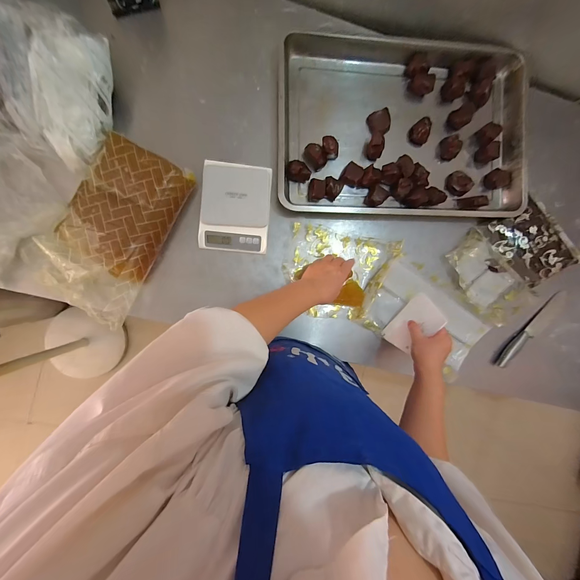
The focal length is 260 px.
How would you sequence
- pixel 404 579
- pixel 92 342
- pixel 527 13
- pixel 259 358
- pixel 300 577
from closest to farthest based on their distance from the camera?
pixel 300 577 < pixel 404 579 < pixel 259 358 < pixel 527 13 < pixel 92 342

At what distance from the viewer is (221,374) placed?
0.24m

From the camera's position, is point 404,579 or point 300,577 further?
point 404,579

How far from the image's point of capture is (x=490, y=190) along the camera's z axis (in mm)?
651

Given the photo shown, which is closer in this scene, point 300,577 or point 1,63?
point 300,577

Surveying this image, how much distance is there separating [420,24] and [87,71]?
28.18 inches

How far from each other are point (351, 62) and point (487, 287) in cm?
64.4

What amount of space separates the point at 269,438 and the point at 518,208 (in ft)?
2.56

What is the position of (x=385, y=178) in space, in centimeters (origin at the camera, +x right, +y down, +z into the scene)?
(21.9, -25.6, 59.5)

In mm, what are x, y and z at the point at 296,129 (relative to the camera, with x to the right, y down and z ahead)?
(14, -374, 606)

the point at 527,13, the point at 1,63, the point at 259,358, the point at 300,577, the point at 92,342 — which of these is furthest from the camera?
the point at 92,342

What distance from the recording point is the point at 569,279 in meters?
0.67

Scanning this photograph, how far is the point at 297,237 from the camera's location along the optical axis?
59.5 cm

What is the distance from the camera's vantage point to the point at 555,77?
27.27 inches

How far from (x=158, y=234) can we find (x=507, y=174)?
830 millimetres

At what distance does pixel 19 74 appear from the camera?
0.47 meters

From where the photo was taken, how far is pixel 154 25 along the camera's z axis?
1.931 feet

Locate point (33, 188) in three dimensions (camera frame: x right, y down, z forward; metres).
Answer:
(-0.537, -0.213, 0.546)

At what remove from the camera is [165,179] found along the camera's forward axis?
507 millimetres

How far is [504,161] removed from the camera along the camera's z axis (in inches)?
25.67

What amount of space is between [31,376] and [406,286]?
169.9cm

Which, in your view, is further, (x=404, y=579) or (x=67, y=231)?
(x=67, y=231)

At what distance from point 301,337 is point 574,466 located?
2.14 metres
